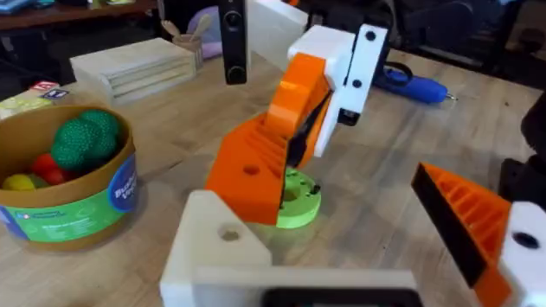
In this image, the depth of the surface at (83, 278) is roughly 292 millimeters.
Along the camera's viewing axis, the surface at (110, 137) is 317 millimeters out.
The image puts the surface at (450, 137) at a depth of 549 millimeters.
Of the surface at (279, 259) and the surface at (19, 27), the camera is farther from the surface at (19, 27).
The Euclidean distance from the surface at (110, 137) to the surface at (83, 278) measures 136 millimeters.
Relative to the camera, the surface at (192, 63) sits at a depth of 628 millimeters.
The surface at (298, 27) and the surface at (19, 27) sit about 1368 millimeters from each other.
